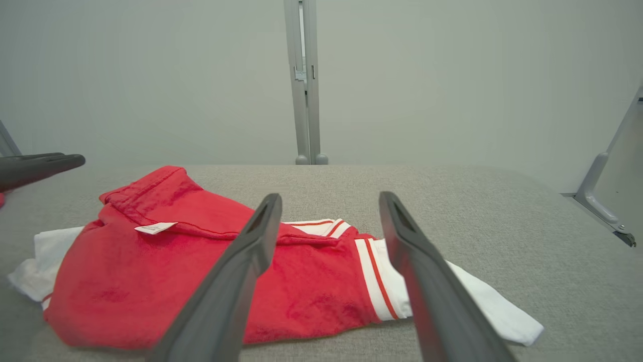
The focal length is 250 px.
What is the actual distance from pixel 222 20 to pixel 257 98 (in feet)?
0.668

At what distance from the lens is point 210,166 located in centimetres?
45.3

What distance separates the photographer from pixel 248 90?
68.9cm

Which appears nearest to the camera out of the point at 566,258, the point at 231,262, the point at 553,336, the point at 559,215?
the point at 231,262

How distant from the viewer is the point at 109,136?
2.437ft

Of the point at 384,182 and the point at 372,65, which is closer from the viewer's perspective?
the point at 384,182

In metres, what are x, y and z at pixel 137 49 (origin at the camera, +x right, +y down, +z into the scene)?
(-0.480, -0.341, 0.629)

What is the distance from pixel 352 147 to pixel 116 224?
2.098 ft

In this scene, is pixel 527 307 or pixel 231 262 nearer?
pixel 231 262

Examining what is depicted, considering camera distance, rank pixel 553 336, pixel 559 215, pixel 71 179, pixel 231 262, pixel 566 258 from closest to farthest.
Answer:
pixel 231 262
pixel 553 336
pixel 566 258
pixel 559 215
pixel 71 179

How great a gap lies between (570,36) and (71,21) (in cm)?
131.6

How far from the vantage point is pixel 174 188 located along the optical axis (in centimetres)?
31.0

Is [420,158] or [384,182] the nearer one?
[384,182]

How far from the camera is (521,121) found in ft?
2.493

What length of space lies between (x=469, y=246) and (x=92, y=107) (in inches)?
38.42

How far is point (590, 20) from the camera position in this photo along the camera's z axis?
2.014 ft

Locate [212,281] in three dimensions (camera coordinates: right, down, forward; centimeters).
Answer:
(-3.0, 2.8, 6.8)

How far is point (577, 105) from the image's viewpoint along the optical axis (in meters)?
0.739

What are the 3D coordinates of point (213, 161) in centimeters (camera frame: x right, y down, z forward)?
(-34.6, -5.9, 79.8)

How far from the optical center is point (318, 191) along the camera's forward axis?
1.212ft

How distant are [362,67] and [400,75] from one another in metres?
0.106

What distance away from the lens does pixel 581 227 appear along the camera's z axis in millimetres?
300

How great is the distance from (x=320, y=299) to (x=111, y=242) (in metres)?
0.217
